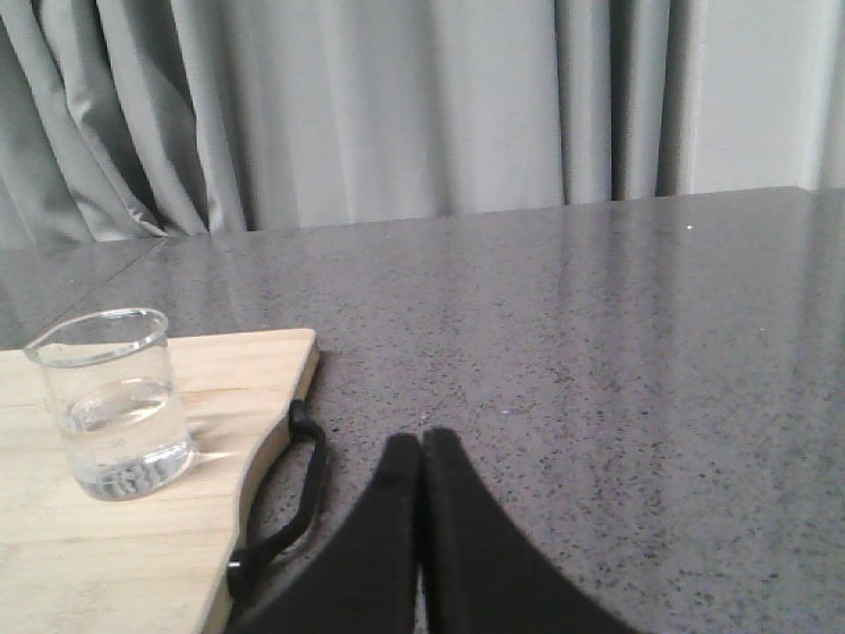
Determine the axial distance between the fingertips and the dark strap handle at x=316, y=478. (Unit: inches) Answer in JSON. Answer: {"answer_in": 4.9}
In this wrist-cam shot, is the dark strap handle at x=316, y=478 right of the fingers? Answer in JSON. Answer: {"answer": false}
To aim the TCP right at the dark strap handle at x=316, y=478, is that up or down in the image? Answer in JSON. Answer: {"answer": "down"}
